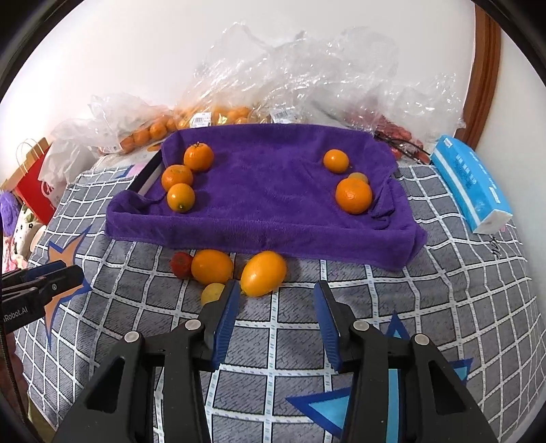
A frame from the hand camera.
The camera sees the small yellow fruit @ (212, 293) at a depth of 15.2 cm.
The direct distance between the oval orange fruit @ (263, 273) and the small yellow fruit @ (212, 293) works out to 4.3 cm.
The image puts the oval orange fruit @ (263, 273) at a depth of 16.0 cm.
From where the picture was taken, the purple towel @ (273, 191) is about 24.0 cm away.
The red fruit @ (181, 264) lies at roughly 17.1 cm from the camera.
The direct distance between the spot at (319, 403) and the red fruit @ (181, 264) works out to 15.9 cm.
